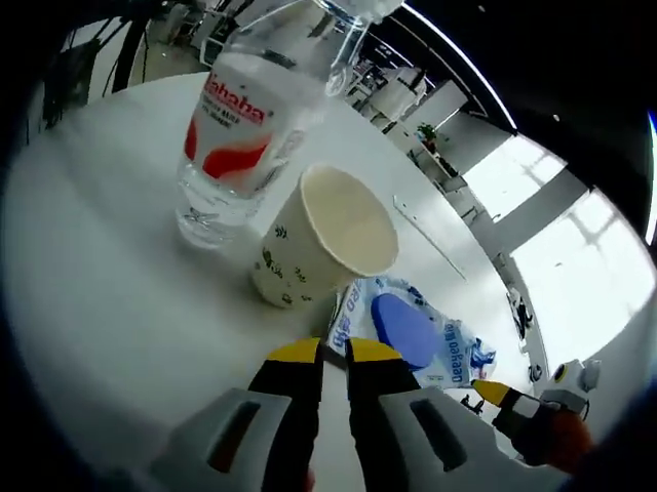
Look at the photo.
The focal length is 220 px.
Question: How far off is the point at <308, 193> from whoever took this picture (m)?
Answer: 0.117 meters or so.

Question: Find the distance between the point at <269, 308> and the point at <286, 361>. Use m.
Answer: Looks like 0.059 meters.

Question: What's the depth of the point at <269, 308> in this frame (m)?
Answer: That's 0.138 meters.

